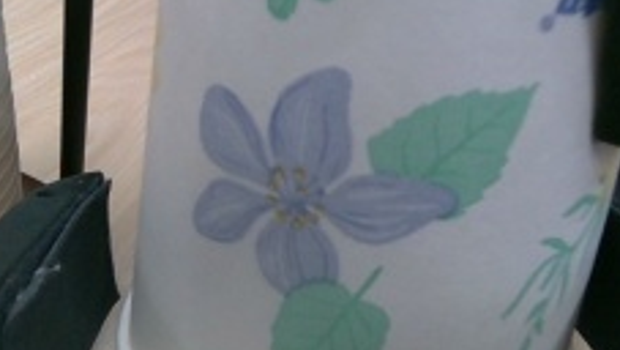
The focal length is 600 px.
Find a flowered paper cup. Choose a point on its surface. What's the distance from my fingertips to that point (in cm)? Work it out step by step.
Where the fingertips would meet: pixel (326, 206), depth ≈ 11.4 cm
Flowered paper cup: pixel (378, 176), depth ≈ 4.8 cm
Ahead = object depth − fingertip depth = 4.8 − 11.4 = -6.6 cm
Right of the fingertips ≈ -0.1 cm
Down from the fingertips ≈ -0.7 cm
Total distance = √(ahead² + right² + down²) = √((-6.6)² + (-0.1)² + (-0.7)²) = 6.6 cm
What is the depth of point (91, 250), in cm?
8.4
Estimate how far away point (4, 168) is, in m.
0.144
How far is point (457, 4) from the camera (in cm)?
4.8
